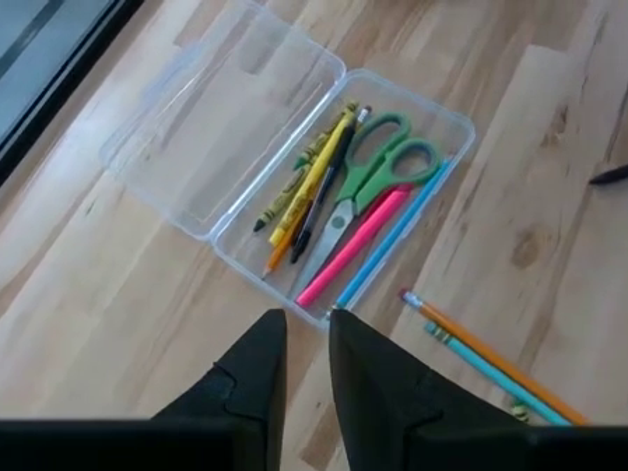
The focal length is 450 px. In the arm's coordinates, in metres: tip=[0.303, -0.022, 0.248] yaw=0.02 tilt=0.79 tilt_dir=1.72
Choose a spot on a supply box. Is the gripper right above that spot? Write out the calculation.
Supply box: pixel (242, 155)
Spot straight below the gripper: (329, 420)
Offset right in the picture ≈ -0.069 m
Offset up in the picture ≈ 0.236 m
Picture right, in the arm's axes = (cos(yaw), sin(yaw)) = (cos(0.02), sin(0.02)) = (1.000, 0.020)
Picture up, in the arm's axes = (-sin(yaw), cos(yaw)) = (-0.020, 1.000)
Move = offset right × picture right + offset up × picture up = -0.069 × (1.000, 0.020) + 0.236 × (-0.020, 1.000) = (-0.074, 0.235) m
Goal = tip + move = (0.303, -0.022) + (-0.074, 0.235) = (0.229, 0.213) m
Distance to move = √((-0.074)² + 0.235²) = 0.246 m
Lined up (within 0.02 m)? 0.246 ≥ 0.02, so no
